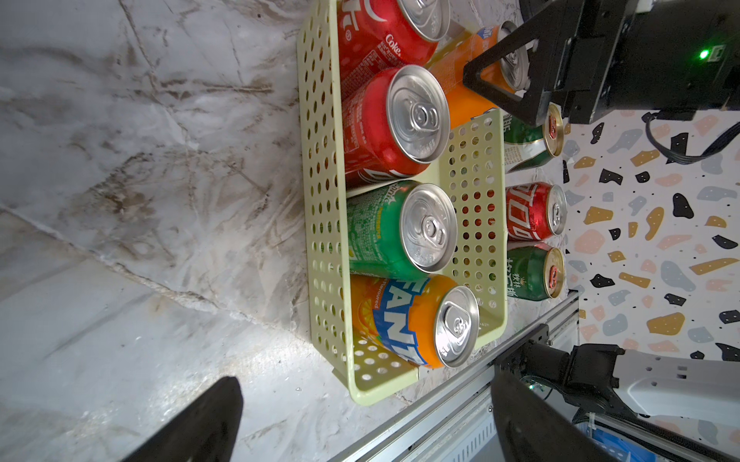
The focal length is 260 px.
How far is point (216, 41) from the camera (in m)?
0.198
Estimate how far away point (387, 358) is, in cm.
21.6
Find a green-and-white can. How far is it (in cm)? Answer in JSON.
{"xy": [533, 145], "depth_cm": 27.9}
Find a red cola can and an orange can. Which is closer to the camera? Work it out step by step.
Red cola can: at (397, 112), depth ≈ 15.2 cm
Orange can: at (420, 318), depth ≈ 17.3 cm
Depths: 15.2 < 17.3
Closer to the camera: red cola can
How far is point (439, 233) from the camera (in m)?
0.173
